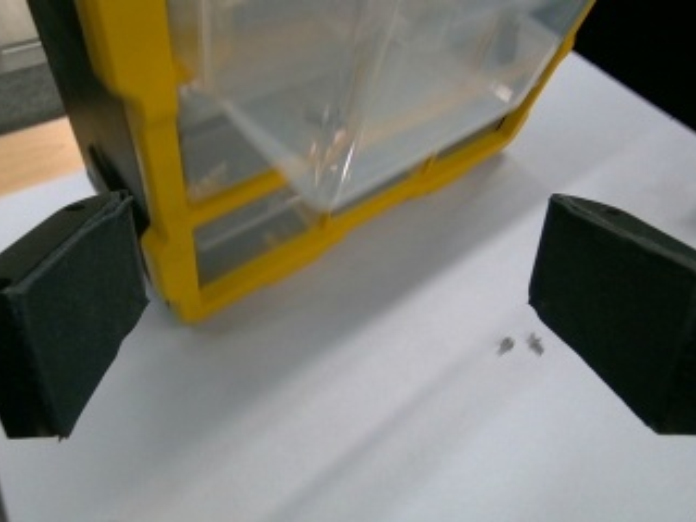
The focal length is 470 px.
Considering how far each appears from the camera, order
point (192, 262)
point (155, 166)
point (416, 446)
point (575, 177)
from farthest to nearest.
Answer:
point (575, 177) > point (416, 446) > point (192, 262) > point (155, 166)

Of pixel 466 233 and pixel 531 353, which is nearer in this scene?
pixel 531 353

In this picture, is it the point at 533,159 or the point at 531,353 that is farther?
the point at 533,159

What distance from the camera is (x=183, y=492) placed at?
285 millimetres

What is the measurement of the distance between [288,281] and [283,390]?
0.091 metres

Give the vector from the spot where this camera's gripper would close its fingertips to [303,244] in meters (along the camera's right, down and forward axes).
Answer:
(-0.033, -0.009, 0.273)

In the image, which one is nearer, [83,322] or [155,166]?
[83,322]

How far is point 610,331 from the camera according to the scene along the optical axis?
8.4 centimetres

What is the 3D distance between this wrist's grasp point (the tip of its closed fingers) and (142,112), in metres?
0.118

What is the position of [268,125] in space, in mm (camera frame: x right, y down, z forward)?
(-26, -43, 149)

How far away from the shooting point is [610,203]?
1.703 feet

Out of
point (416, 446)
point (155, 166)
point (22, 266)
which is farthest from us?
point (416, 446)

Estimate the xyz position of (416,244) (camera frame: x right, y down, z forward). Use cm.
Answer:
(6.1, -1.5, 43.5)

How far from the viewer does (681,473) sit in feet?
1.186

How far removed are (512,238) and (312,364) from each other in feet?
0.770

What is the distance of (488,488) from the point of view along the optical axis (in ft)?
1.072

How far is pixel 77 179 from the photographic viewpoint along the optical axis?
403 millimetres

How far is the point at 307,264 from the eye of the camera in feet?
1.302

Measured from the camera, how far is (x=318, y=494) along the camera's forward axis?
30.1 centimetres

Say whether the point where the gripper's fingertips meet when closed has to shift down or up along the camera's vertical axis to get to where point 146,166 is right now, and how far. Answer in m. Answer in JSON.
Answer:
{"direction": "up", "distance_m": 0.038}

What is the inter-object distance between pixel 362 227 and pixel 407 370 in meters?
0.138

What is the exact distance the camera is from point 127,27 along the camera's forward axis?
14.9cm

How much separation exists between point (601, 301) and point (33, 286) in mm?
90

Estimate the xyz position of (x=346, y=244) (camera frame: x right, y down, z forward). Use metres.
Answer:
(-0.002, -0.014, 0.420)

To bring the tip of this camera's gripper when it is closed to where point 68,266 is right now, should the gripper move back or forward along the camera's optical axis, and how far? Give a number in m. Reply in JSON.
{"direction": "back", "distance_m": 0.037}

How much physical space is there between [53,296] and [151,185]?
165mm
